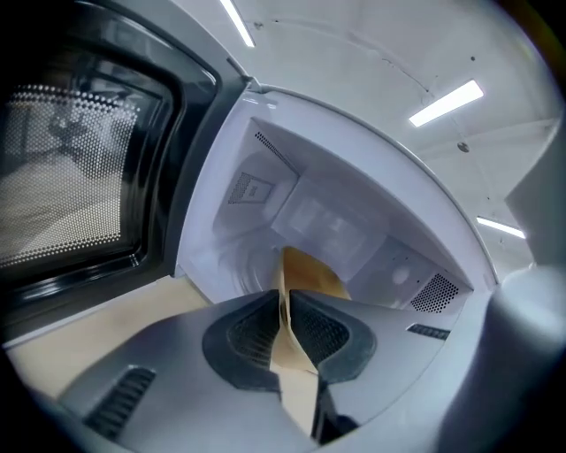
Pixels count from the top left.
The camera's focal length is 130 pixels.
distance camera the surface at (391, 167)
Close to 2.9 inches.

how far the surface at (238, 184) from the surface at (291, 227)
My estimate is 8.5 inches.

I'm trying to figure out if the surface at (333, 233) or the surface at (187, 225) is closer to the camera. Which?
The surface at (187, 225) is closest.

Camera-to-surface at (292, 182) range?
Approximately 12.9 inches.

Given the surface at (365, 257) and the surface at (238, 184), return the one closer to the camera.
The surface at (238, 184) is closer to the camera.

